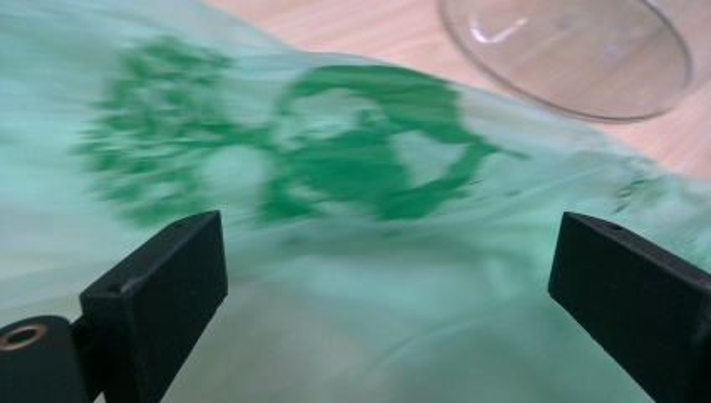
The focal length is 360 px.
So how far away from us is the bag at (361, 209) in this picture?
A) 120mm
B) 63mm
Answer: A)
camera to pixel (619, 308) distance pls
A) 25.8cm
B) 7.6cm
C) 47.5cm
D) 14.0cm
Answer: B)
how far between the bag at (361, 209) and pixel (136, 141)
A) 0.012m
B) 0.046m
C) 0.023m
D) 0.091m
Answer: D)
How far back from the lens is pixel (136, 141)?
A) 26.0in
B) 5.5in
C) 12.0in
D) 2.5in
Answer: B)
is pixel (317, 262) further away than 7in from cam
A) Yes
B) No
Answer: B)
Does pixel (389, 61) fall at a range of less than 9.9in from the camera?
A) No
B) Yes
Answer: B)
